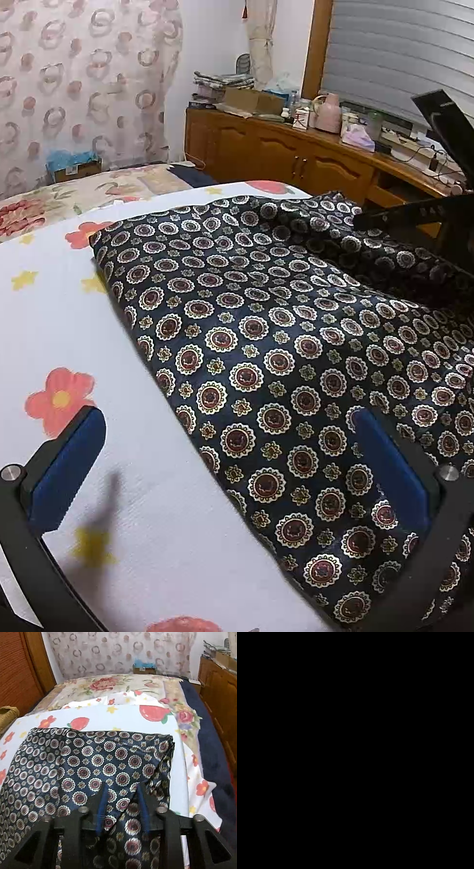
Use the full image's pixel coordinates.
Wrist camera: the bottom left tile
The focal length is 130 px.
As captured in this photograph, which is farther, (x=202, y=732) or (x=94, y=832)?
(x=202, y=732)

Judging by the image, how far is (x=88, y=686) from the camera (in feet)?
3.535

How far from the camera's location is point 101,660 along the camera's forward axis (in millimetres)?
1544

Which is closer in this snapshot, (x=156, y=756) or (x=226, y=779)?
(x=156, y=756)

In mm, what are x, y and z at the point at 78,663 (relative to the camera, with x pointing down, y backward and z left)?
(-1378, -1604, 647)

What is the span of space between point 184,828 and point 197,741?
0.598 metres

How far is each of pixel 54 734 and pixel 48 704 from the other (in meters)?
0.939

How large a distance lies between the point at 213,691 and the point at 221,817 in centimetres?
148.2

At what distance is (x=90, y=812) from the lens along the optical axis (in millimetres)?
78

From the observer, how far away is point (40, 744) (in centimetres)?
21.4

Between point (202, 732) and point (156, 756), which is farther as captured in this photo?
point (202, 732)

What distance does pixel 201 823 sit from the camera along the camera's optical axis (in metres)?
0.059

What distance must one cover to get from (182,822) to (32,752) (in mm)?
257

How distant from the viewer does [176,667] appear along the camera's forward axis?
4.661 ft

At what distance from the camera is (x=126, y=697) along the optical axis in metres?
0.701

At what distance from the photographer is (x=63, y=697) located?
98.9 centimetres

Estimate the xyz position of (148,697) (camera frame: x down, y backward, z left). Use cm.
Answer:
(-29.6, -65.7, -16.2)
